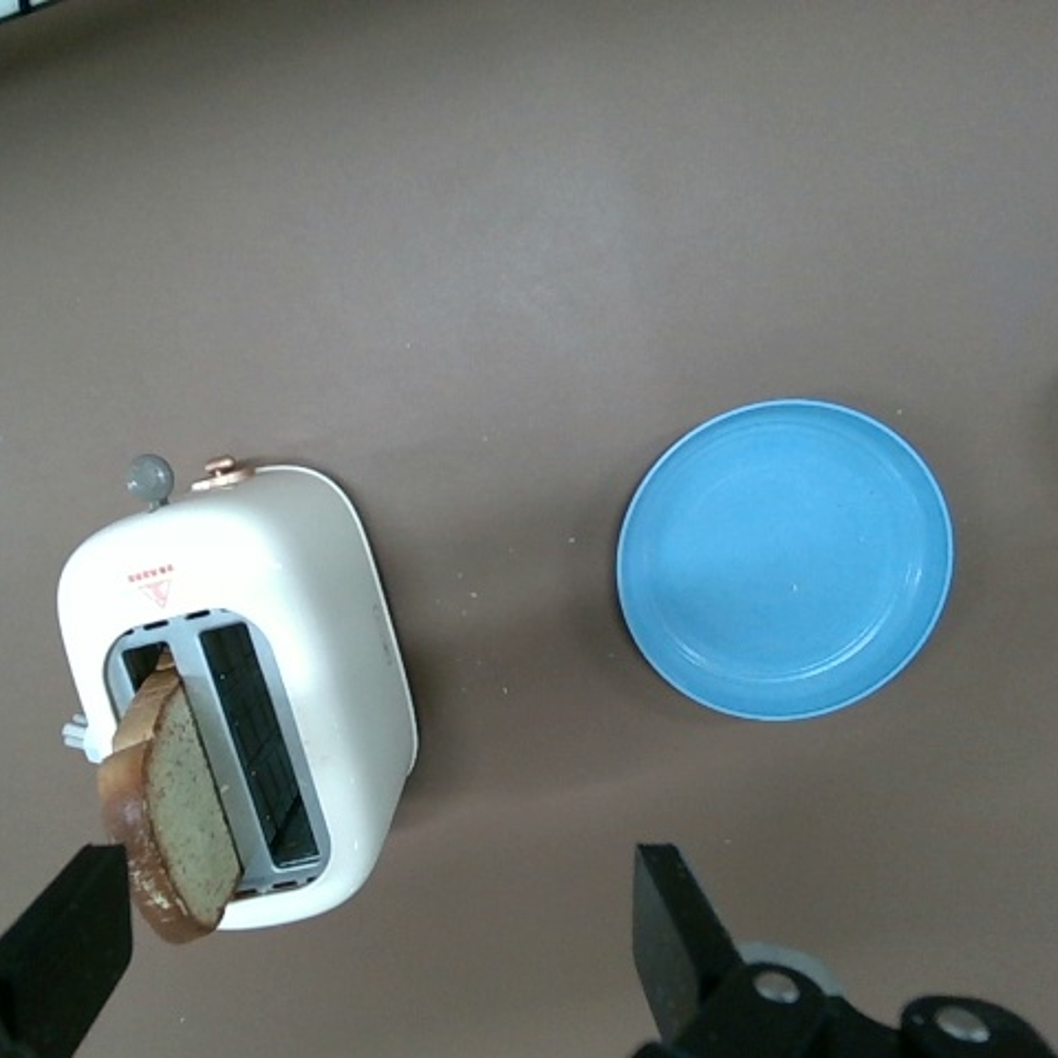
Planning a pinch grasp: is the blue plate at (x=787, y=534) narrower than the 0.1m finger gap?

no

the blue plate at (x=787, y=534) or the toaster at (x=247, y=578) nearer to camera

toaster

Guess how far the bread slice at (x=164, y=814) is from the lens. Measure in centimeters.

36.8

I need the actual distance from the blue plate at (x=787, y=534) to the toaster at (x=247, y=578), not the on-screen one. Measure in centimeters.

33.3

